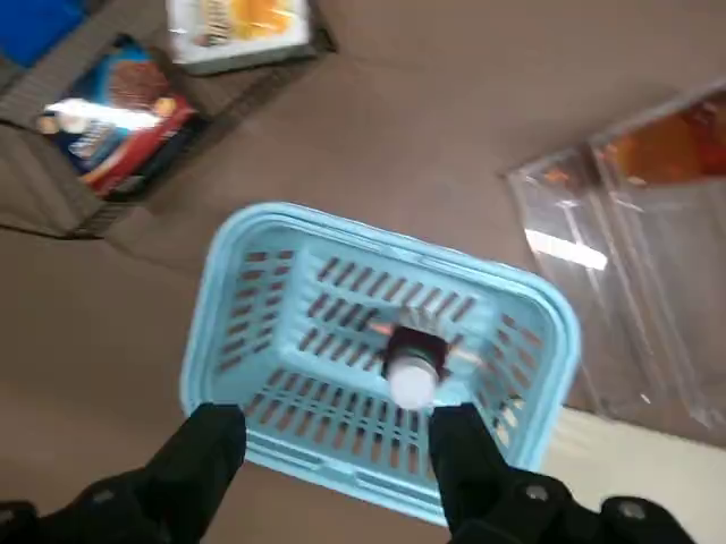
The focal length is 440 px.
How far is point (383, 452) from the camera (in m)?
0.433
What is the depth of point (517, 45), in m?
0.501
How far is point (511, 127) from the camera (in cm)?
51.2
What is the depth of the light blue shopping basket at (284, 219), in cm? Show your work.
True size: about 32.2 cm
Edge pixels: (195, 313), (556, 419)
Size in pixels = sqrt((556 - 195)^2 + (419 - 313)^2) = 376 px
Depth = focal length * true size / size in pixels = 440 * 32.2 / 376 = 37.7 cm
